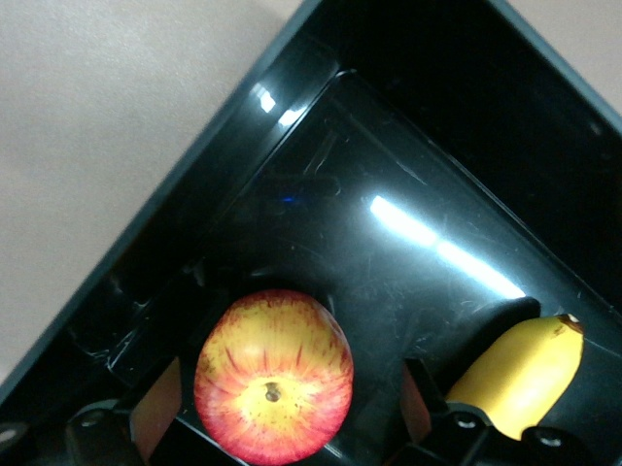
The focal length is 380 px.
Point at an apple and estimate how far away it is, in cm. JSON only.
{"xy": [275, 374], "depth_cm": 15.1}
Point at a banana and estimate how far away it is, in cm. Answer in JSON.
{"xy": [515, 382], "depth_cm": 19.0}
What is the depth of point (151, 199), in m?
0.107
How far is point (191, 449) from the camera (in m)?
0.212
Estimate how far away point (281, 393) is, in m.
0.153
